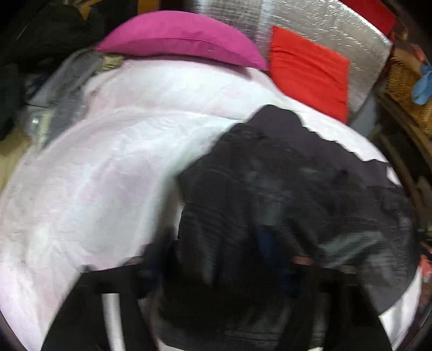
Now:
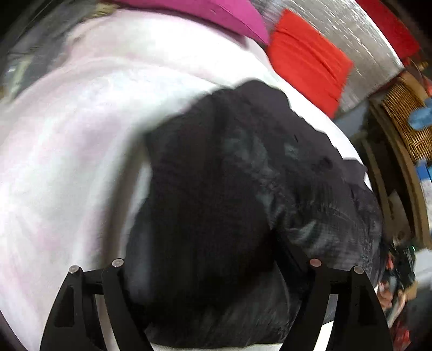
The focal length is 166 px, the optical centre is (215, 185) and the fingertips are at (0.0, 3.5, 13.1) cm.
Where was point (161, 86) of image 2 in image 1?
[182, 130]
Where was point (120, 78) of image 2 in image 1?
[144, 127]
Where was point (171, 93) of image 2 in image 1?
[193, 136]
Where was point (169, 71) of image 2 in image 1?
[187, 114]
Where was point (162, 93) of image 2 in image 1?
[184, 136]
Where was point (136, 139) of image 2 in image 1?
[169, 182]
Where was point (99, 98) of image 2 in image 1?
[130, 147]
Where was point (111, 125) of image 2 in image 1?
[145, 171]
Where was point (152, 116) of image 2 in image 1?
[180, 159]
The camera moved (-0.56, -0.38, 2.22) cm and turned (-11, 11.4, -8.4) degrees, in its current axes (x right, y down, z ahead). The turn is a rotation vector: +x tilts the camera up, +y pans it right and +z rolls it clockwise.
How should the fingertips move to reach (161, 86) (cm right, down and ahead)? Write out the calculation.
Match in image 1: (182, 130)
Lens distortion: too large to triangulate
Estimated depth ≈ 19.7 cm
Right of the camera ≈ -7.7 cm
Down from the camera ≈ -14.1 cm
From the fingertips = (right, down, depth) - fingertips = (-7.7, -14.1, 19.7) - (0.0, 3.5, 13.1) = (-7.7, -17.6, 6.6) cm
Between the fingers? no
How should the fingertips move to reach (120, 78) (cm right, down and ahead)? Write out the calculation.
Match in image 1: (144, 127)
Lens distortion: too large to triangulate
Estimated depth ≈ 17.4 cm
Right of the camera ≈ -13.7 cm
Down from the camera ≈ -15.4 cm
From the fingertips = (right, down, depth) - fingertips = (-13.7, -15.4, 17.4) - (0.0, 3.5, 13.1) = (-13.7, -18.9, 4.3) cm
Between the fingers? no
